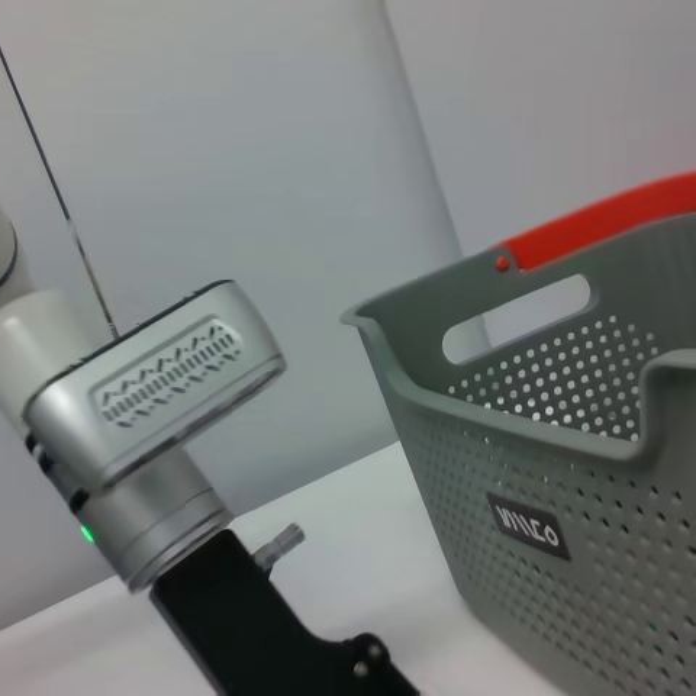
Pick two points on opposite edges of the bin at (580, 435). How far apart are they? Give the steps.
Actual size ~ 26.1 cm
Edge pixels: (519, 237), (519, 654)
Size in pixels = 654 - 237 = 417 px
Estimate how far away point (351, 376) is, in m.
0.89
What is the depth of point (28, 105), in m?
0.79
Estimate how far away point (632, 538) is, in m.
0.32
